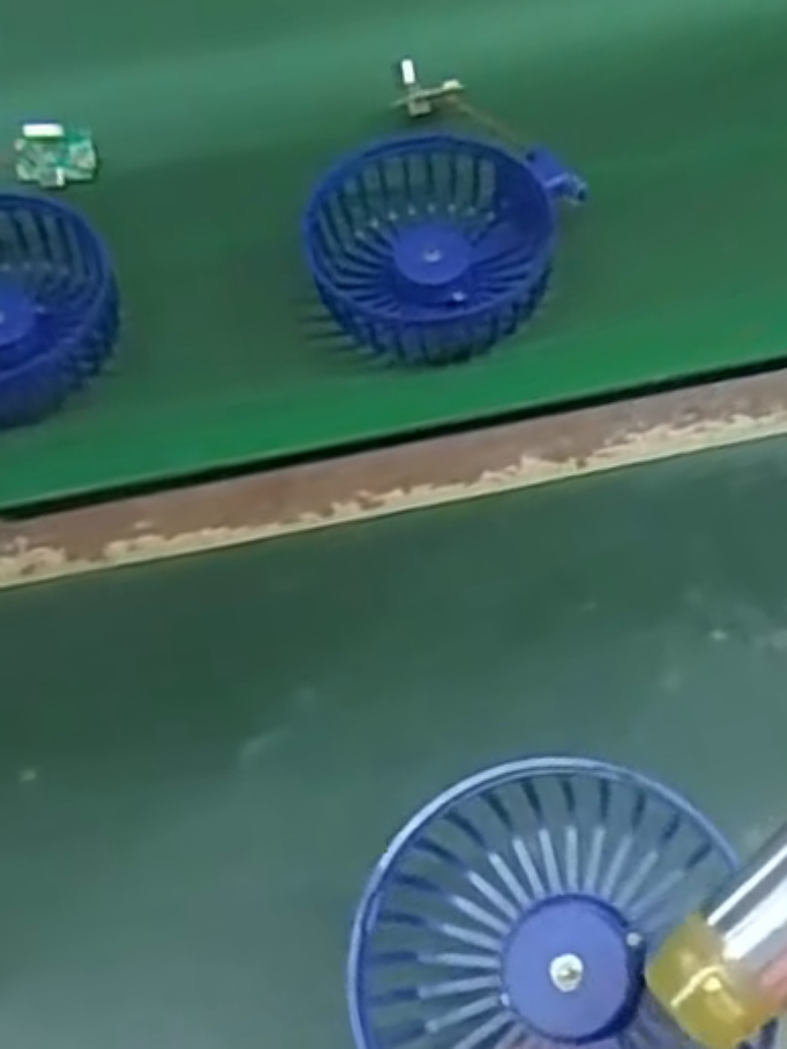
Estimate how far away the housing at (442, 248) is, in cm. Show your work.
Edges: (309, 198), (583, 198)
Real size: about 9.9 cm
Size in the image = 583 - 309 = 274 px
Focal length: about 1270 px
Distance from the camera = focal length * real size / size in the image = 1270 * 9.9 / 274 = 45.9 cm
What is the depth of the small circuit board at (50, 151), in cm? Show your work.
Edges: (14, 154), (97, 154)
Real size: about 3.3 cm
Size in the image = 97 - 14 = 83 px
Distance from the camera = focal length * real size / size in the image = 1270 * 3.3 / 83 = 50.5 cm
